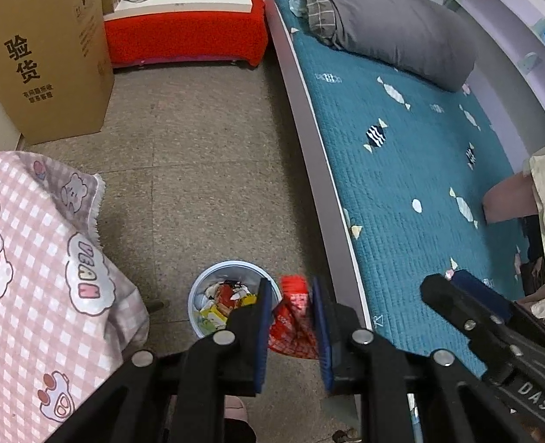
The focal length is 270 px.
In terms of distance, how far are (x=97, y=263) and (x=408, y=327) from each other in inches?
25.66

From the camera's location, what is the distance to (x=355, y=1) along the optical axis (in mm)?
696

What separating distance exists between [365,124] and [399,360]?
0.812m

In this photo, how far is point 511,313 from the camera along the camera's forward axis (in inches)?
4.76

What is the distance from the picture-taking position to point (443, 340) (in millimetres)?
574

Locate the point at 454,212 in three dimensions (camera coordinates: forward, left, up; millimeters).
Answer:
(739, -602, 30)

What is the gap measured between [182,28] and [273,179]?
0.828 meters

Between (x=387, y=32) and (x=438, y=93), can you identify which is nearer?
(x=387, y=32)

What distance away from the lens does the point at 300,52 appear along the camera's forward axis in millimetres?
827

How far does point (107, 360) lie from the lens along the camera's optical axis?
186 mm

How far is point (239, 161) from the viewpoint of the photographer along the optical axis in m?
1.095

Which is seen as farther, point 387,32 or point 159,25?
point 159,25

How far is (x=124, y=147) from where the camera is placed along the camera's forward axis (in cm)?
98.7

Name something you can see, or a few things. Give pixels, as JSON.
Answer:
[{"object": "cardboard box", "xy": [44, 54]}, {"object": "pink checked tablecloth", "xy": [5, 258]}]

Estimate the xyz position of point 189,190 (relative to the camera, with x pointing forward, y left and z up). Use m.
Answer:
(1.002, 0.324, 0.120)

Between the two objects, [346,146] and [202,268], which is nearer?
[346,146]

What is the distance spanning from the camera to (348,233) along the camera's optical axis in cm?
63.7

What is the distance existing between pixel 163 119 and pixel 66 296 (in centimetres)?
106.6
